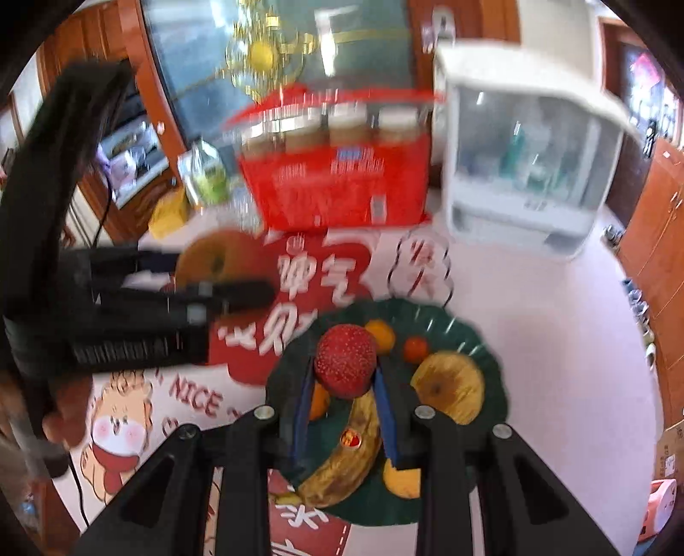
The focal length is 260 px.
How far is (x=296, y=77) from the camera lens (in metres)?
0.380

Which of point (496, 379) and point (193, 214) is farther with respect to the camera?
point (193, 214)

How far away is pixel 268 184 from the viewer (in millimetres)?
366

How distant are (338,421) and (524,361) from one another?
22.1 centimetres

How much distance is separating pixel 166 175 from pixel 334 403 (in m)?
1.696

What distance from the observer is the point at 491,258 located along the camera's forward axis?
0.346 meters

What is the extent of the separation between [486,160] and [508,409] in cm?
29.0

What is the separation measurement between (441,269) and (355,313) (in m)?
0.146

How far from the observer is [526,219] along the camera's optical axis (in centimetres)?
27.7

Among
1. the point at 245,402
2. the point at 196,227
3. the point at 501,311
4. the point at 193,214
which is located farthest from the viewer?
the point at 193,214

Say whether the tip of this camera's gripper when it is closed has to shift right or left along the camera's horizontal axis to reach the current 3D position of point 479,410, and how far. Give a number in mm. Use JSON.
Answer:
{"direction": "right", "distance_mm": 116}

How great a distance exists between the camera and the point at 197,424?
25.2 cm

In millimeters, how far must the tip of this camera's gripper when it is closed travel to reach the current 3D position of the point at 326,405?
121

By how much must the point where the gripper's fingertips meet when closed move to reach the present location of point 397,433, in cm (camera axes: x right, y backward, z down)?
(1.6, 5.6, 0.8)

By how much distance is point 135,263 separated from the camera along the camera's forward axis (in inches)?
4.99

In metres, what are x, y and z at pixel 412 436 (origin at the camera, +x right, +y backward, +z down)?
(0.022, -0.072, 0.045)

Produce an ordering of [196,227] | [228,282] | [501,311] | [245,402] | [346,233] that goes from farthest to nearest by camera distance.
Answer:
1. [196,227]
2. [346,233]
3. [501,311]
4. [245,402]
5. [228,282]

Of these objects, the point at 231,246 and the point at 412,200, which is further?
the point at 412,200

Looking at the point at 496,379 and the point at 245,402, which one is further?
the point at 245,402

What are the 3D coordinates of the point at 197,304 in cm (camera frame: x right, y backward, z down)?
(-5.5, -8.8, 0.4)

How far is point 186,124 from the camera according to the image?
0.494 metres

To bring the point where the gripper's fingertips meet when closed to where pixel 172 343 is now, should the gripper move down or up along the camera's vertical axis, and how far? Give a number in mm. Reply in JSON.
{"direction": "up", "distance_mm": 20}

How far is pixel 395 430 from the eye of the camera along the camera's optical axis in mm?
75

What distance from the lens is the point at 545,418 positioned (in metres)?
0.197

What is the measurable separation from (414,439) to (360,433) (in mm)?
143

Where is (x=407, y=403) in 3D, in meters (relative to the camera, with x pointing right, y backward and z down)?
(0.023, -0.087, 0.040)

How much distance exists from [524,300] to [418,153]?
0.249 m
